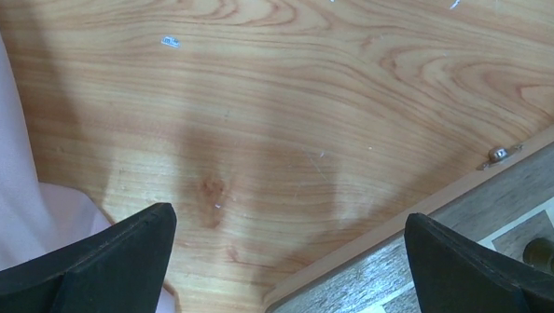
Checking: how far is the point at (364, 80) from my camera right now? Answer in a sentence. I'd say 206 mm.
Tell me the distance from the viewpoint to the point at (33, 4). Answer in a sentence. The depth is 195 mm.
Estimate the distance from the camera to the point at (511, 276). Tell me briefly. 82 mm from the camera.
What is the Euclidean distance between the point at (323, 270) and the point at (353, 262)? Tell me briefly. Just about 17 mm.
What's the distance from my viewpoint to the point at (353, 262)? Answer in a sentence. It's 187 mm away.
